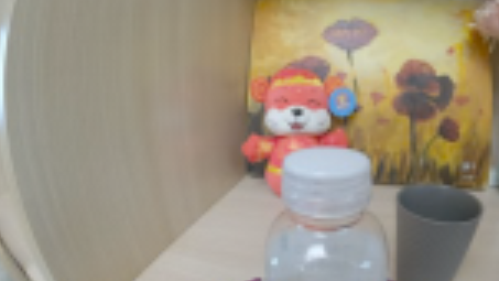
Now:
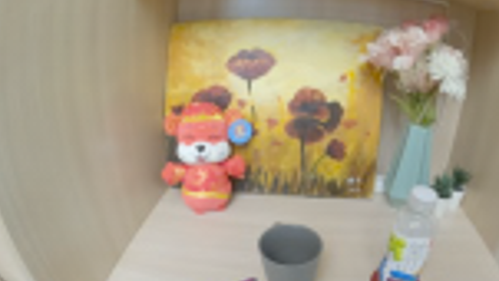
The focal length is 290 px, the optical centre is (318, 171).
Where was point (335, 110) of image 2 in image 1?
[446, 85]
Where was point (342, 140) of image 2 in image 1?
[454, 119]
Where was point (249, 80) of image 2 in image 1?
[349, 51]
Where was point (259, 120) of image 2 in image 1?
[362, 95]
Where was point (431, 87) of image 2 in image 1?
out of view
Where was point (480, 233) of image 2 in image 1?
out of view
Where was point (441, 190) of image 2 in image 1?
out of view
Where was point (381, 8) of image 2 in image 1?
out of view
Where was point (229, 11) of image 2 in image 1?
out of view
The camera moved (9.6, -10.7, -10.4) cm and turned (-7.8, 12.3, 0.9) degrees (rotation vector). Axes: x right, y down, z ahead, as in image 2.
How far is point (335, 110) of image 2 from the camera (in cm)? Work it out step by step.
Match in image 1: (446, 85)
Lens distortion: too large to triangulate
Depth ≈ 61.9 cm
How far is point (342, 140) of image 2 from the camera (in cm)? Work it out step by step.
Match in image 1: (454, 119)
Lens distortion: too large to triangulate
Depth ≈ 63.7 cm
